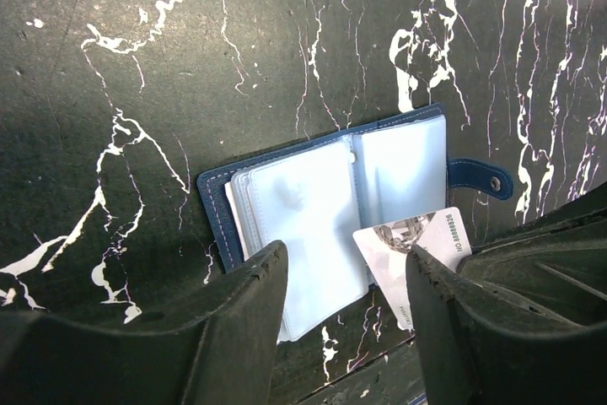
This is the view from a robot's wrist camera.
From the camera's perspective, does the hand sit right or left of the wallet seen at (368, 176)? Left
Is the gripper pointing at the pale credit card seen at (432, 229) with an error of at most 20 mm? No
